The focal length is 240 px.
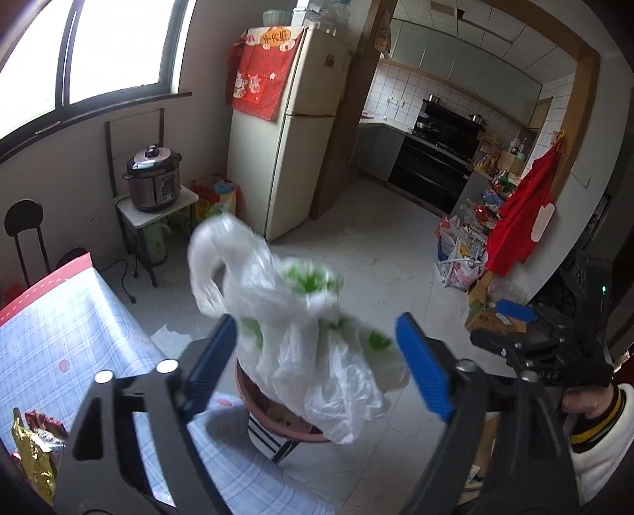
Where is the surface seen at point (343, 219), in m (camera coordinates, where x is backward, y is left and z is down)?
(-2.143, -0.239, -0.339)

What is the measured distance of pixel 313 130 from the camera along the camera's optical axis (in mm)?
1329

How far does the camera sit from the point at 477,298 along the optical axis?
1450 millimetres

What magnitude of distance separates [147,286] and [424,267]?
2005 millimetres

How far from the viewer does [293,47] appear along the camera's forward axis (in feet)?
2.869

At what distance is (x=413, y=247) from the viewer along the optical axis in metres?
2.093

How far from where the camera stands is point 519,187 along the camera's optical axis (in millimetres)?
1178

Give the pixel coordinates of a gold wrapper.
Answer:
(31, 456)

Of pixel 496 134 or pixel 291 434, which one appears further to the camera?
pixel 496 134

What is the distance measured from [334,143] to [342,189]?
1.023 meters

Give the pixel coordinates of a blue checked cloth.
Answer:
[59,337]

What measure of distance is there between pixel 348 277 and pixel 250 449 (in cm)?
139.5

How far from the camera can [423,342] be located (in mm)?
97

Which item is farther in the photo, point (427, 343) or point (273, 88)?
point (273, 88)

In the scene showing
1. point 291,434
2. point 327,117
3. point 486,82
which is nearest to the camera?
point 291,434

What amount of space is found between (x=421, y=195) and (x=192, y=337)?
286.1 cm

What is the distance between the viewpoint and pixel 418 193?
2810mm

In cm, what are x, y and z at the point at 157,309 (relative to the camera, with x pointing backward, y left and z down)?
(-106.0, 82.8, 27.2)

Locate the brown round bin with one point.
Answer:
(277, 420)

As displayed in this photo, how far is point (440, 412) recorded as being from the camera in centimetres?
7.0
